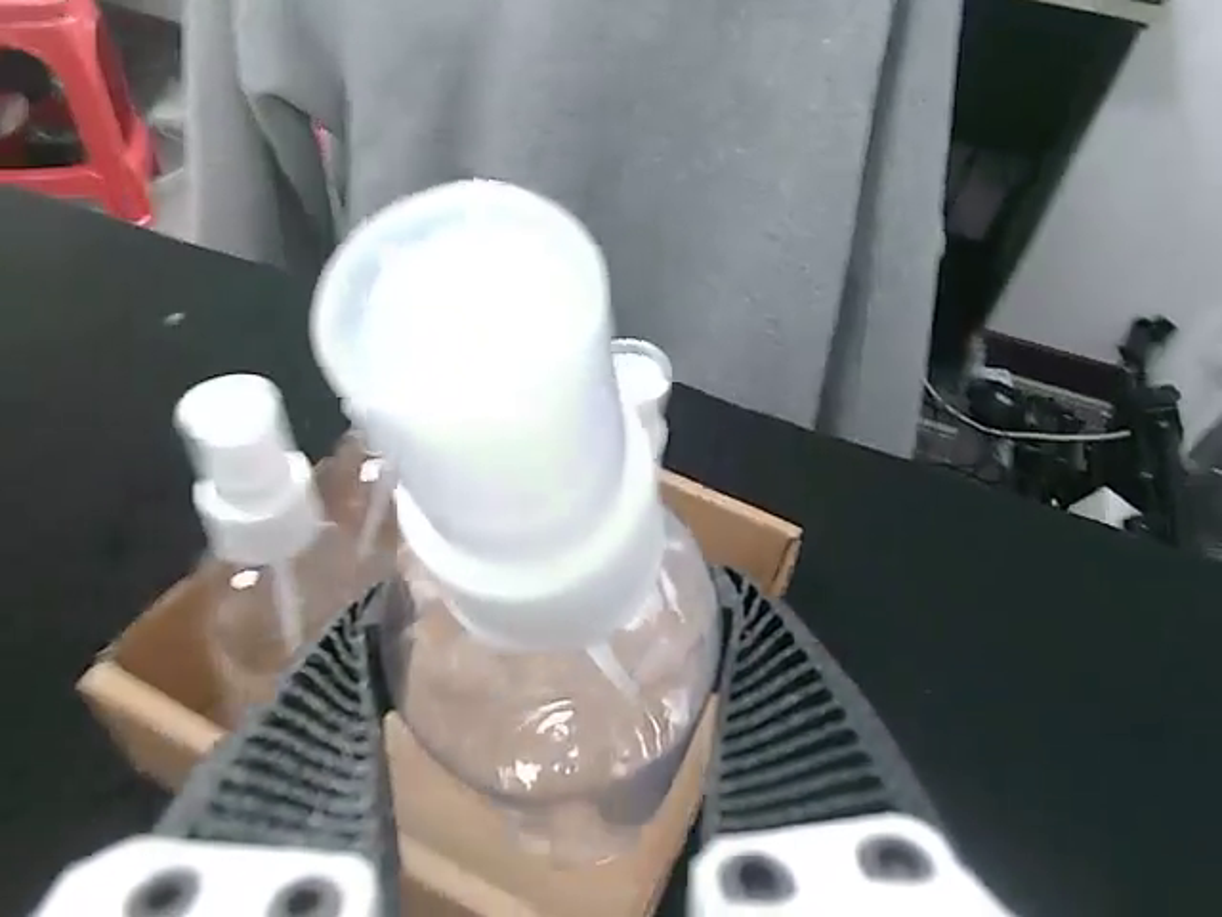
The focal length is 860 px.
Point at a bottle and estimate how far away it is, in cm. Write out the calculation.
Pixel: (277, 572)
Opposite edges: (210, 553), (343, 535)
Apparent size = √((343 - 210)² + (553 - 535)²) = 134 px
Actual size ≈ 3.2 cm
Distance = focal length · actual size / apparent size = 860 · 3.2 / 134 = 20.5 cm
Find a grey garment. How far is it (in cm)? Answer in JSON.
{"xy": [715, 132], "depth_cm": 52.7}
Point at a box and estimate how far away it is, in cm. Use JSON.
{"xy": [149, 686], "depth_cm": 24.7}
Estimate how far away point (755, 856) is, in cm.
7.8
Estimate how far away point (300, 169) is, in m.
0.621
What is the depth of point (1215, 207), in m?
1.266
